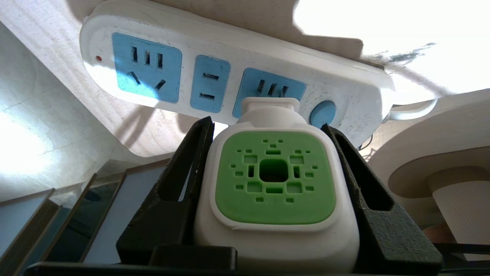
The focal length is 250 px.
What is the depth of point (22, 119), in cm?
135.4
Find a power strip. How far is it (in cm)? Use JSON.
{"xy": [181, 63], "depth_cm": 14.3}
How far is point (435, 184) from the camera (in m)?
1.304
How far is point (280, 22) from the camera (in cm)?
14.0
